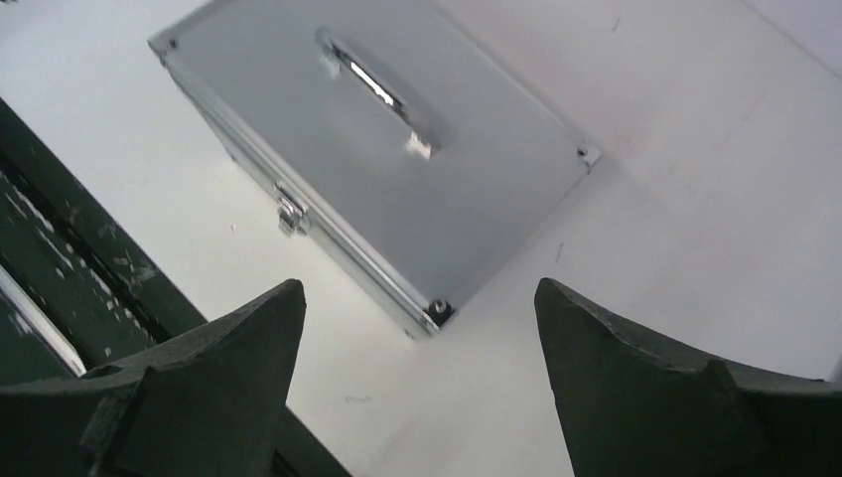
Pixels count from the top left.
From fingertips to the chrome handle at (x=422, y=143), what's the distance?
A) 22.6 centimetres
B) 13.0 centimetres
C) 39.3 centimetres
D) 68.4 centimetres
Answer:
B)
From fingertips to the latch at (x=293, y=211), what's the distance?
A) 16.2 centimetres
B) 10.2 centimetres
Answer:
A)
